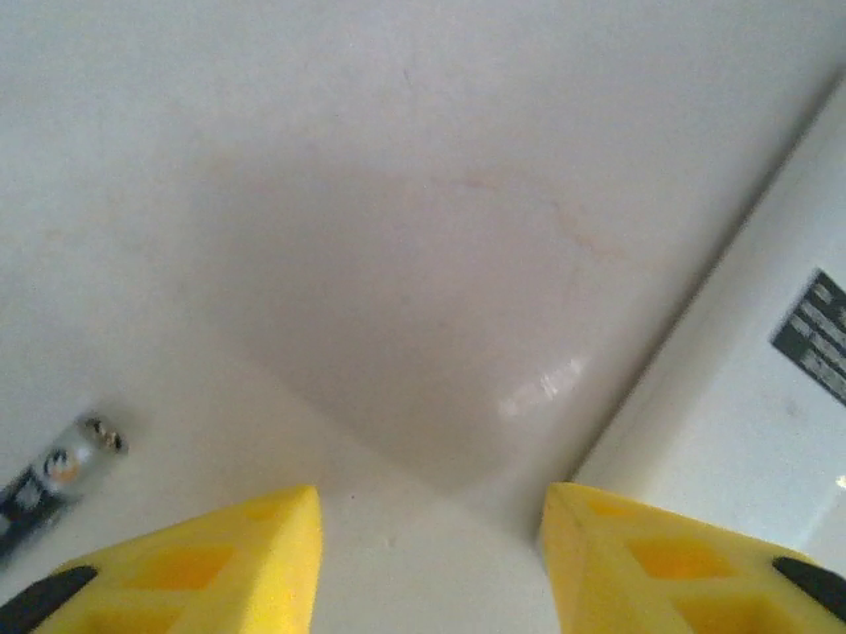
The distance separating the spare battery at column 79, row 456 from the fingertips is 5.9cm.
